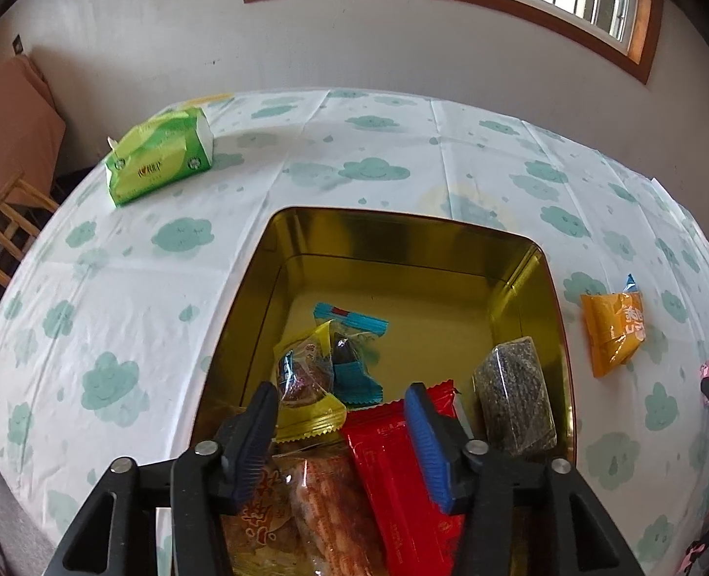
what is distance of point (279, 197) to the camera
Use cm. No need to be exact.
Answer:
26 cm.
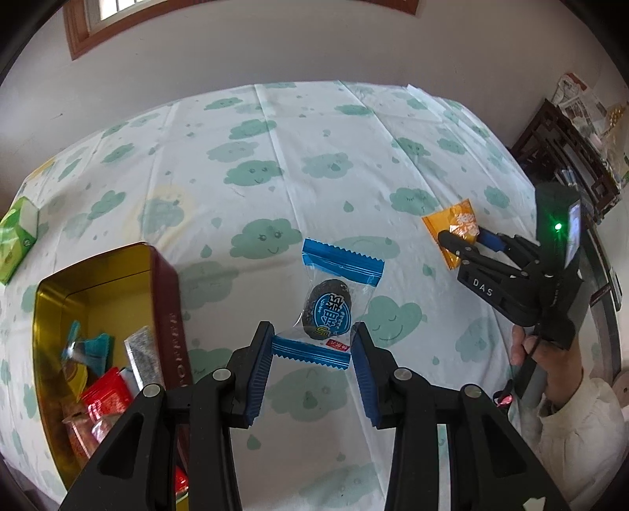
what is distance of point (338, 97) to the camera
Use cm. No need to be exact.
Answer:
36 cm.
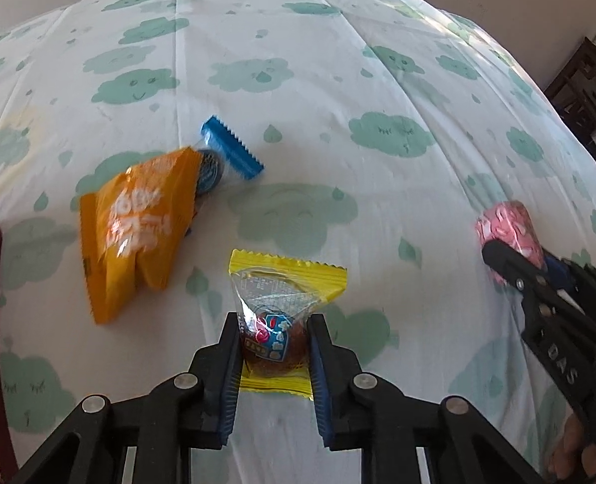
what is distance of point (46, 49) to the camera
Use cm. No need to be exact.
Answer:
20 cm.
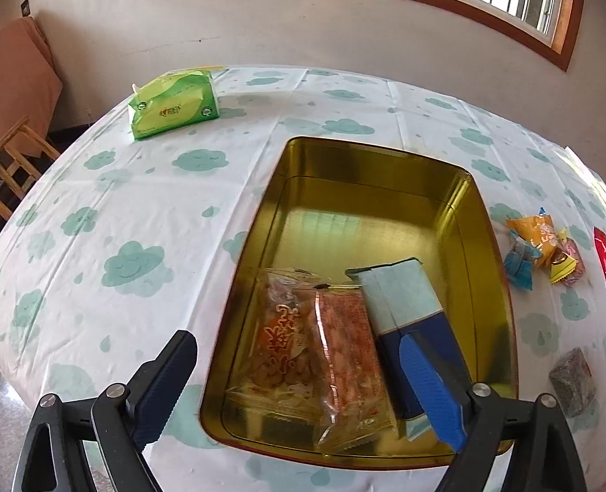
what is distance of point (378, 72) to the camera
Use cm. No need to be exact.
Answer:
98 cm.
